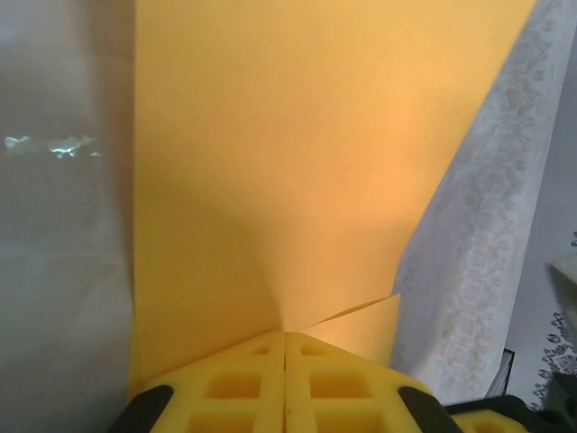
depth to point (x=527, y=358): 53.6 cm
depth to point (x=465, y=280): 23.6 cm
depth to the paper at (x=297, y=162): 8.9 cm
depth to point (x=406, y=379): 6.6 cm
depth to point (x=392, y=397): 6.0 cm
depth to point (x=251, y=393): 7.1 cm
